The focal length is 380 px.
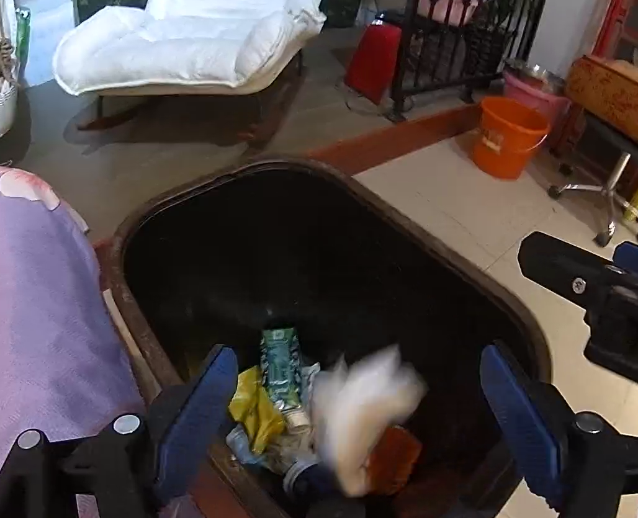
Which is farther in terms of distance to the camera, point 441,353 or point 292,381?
point 292,381

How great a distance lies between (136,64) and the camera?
0.86 meters

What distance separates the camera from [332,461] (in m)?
0.35

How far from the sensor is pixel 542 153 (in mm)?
1546

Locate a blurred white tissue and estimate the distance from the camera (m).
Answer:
[358, 412], 0.368 m

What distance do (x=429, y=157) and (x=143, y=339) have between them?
1.41 m

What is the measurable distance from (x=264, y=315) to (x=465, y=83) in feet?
4.83

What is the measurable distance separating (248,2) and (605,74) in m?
1.34

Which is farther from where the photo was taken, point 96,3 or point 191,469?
point 96,3

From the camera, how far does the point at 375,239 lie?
304mm

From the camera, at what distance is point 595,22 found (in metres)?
1.18

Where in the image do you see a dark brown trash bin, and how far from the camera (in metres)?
(419, 284), 0.287 metres

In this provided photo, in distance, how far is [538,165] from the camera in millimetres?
1463

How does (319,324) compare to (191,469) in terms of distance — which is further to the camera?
(319,324)

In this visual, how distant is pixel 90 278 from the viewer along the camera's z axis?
0.24 metres

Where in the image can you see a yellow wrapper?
[252, 406]

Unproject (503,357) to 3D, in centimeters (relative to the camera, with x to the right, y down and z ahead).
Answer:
(5.0, 2.8, 9.3)

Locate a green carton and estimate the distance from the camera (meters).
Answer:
(280, 369), 0.428 meters

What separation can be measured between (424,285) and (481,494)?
0.544 ft

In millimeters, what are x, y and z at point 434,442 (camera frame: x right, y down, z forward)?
(113, 189, 344)

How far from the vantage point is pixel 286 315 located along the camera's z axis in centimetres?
46.5

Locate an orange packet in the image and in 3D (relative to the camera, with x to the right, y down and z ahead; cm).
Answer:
(395,456), at (7.8, 21.6, 37.0)
